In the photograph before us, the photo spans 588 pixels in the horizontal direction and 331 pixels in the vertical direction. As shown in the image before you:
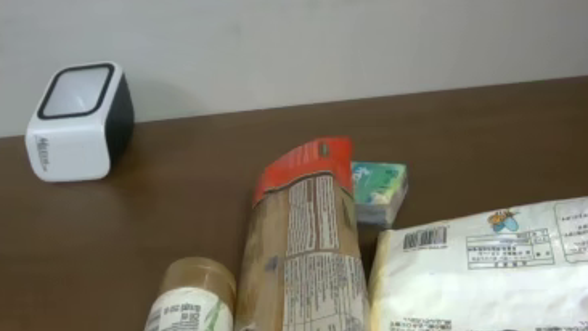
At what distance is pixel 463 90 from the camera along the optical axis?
61.5cm

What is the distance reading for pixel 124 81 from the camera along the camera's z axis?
567 millimetres

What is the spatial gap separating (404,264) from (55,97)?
0.419 m

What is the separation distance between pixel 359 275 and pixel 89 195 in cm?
31.6

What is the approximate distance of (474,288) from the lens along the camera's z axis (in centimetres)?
28.5

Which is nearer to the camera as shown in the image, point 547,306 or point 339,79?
point 547,306

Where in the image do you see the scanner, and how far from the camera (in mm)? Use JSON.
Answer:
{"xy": [79, 121], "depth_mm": 504}

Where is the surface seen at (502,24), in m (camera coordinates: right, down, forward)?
(0.217, -0.148, 0.576)

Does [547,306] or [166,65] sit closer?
[547,306]

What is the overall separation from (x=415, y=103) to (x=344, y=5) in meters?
0.134

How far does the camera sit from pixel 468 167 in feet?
1.555

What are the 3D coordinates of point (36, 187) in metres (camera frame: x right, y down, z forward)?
(-0.275, 0.023, 0.527)

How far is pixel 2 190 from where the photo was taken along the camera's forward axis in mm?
528

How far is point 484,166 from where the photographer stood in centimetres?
47.4

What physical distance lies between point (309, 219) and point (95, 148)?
0.915ft

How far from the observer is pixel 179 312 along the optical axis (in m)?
0.273

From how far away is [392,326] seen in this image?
28.2cm

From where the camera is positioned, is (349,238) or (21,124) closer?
(349,238)
